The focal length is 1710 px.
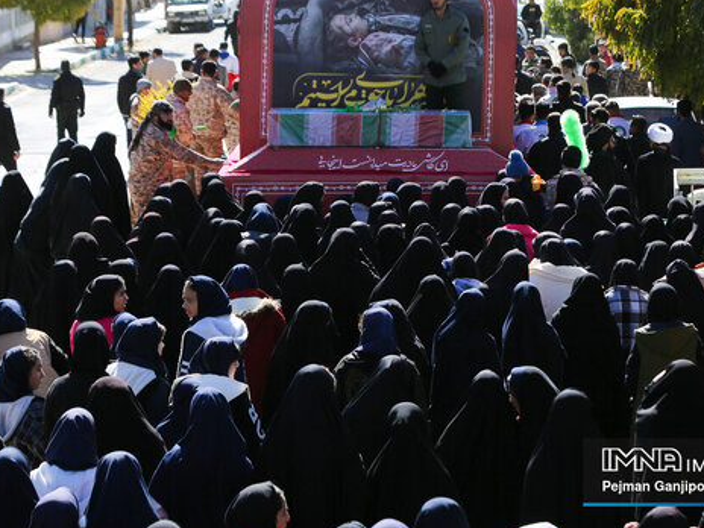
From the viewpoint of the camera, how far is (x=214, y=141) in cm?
1830

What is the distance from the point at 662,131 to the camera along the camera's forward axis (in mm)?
14842

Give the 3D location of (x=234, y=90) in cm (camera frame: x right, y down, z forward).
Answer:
(-157, -232, 2281)

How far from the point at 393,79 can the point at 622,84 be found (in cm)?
1023

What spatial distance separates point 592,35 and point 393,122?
17.8 m

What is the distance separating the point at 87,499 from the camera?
6502 millimetres

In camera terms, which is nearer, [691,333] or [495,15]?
[691,333]

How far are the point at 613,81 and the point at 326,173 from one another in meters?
12.0

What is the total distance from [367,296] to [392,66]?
7.51m

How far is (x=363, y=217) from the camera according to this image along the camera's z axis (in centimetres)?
1271

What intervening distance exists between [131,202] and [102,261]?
18.8ft

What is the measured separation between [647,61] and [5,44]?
36710 millimetres

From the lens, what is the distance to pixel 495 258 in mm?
10599

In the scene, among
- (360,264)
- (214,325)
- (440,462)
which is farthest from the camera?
(360,264)

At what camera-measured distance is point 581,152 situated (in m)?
15.0

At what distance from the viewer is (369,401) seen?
7.59 meters

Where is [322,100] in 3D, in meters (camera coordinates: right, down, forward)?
(-0.30, -1.65, 17.31)

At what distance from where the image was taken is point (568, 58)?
23.4 metres

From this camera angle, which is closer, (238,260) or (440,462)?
(440,462)

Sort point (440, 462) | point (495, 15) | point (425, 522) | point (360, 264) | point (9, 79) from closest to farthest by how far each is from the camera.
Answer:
point (425, 522)
point (440, 462)
point (360, 264)
point (495, 15)
point (9, 79)

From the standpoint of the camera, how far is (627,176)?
15172mm

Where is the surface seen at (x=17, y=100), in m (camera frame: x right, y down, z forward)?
(-6.97, -3.40, 35.62)

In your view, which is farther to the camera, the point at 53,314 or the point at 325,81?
the point at 325,81
